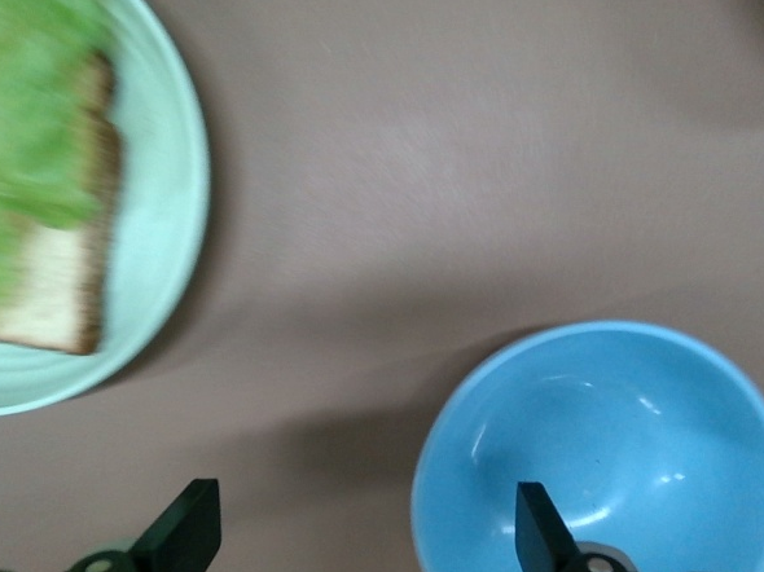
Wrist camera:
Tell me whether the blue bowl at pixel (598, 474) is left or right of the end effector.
right

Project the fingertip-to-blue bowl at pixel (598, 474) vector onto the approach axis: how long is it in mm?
53

